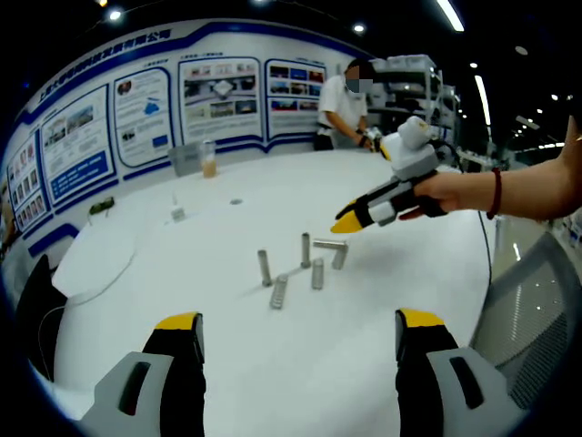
Question: Please report the distance between the lens and the spot at (x=289, y=121). (Unit: m) No need to be exact.
Answer: around 2.3 m

Question: If I'm looking through this camera, how far away is the spot at (x=439, y=180), in m? No need to be exact.
Answer: around 0.2 m

Question: Distance from camera to the spot at (x=270, y=116) minus distance to the spot at (x=352, y=282): what is it, in m? No need to be exact.
Answer: around 1.8 m

Question: How far into the scene is the spot at (x=406, y=89), counting from the camera, in m? No need to be exact.
Answer: around 2.5 m

Question: Is the spot at (x=416, y=122) or the spot at (x=159, y=134) the nearer one?
Answer: the spot at (x=416, y=122)

Question: Between the spot at (x=159, y=134) and the spot at (x=439, y=180), how far is it, in m? No need to be exact.
Answer: around 2.3 m

Question: Distance of the spot at (x=352, y=282) relative to the spot at (x=270, y=116), in m? No need to be exact.
Answer: around 2.4 m

Question: What is the Euclidean distance between the spot at (x=289, y=121) and the spot at (x=406, y=89), in m? No need to be exact.
Answer: around 2.5 m

